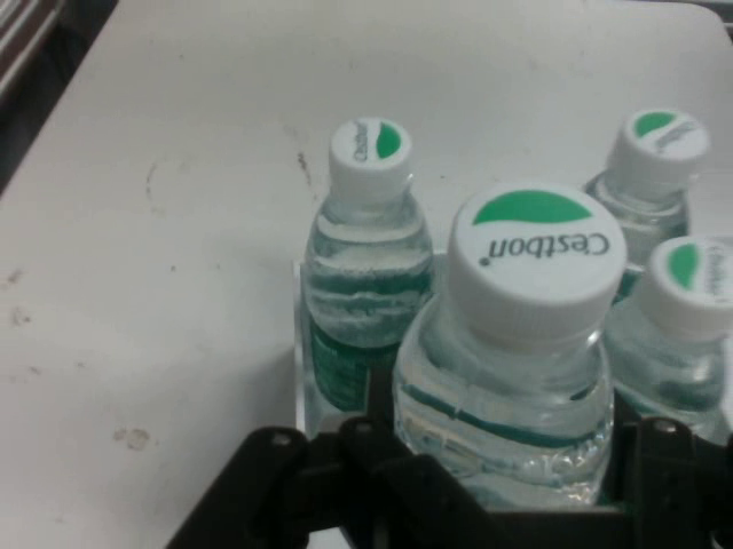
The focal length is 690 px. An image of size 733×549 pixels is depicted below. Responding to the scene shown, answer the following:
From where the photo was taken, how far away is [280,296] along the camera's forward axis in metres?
0.464

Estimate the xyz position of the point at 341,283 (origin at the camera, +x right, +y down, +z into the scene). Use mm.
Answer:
(-11, 4, 299)

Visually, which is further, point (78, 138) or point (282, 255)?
point (78, 138)

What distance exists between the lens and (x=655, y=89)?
24.44 inches

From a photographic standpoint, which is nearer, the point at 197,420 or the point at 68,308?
the point at 197,420

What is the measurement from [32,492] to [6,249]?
0.192 metres

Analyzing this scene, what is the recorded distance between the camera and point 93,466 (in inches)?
15.18

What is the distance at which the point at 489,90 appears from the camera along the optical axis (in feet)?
2.031

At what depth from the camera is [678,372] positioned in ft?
0.788

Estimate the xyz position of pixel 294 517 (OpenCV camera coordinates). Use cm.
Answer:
(-1.3, 4.5, 12.7)

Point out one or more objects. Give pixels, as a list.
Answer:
- held bottle (530, 265)

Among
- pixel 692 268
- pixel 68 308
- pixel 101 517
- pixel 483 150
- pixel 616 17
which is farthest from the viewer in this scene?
pixel 616 17

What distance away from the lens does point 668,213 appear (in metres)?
0.294

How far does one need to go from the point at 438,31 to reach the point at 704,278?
0.522 meters

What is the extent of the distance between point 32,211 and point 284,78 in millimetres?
245

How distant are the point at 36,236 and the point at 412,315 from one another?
12.65 inches

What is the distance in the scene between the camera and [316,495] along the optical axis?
129 mm

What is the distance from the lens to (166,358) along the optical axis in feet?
1.415
